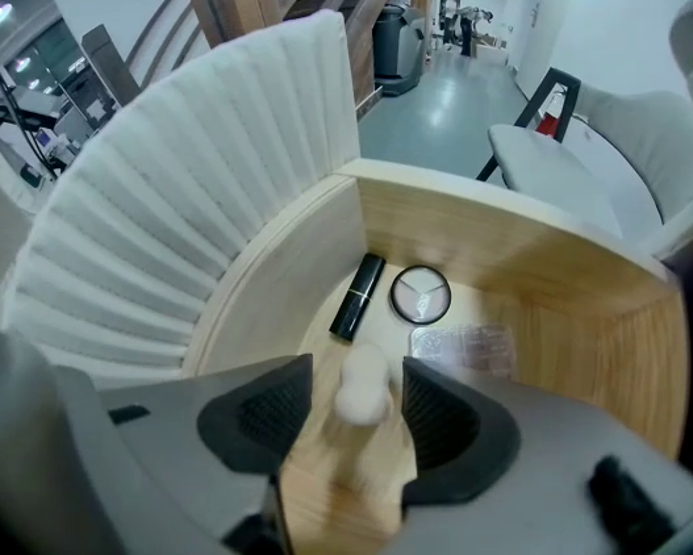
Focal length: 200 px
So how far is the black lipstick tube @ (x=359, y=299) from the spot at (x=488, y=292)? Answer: ~5 inches
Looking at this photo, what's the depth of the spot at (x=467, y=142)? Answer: ~38 inches
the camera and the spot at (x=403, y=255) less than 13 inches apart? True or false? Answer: true
